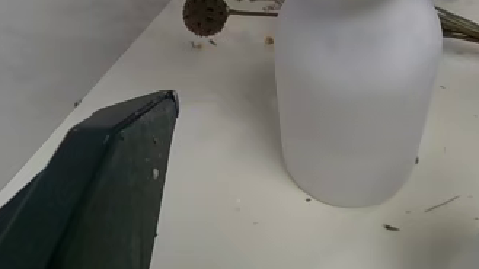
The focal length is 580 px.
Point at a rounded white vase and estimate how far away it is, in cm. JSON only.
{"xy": [357, 50], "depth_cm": 22.2}
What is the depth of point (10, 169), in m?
0.310
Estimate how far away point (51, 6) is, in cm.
40.3
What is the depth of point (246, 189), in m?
0.300
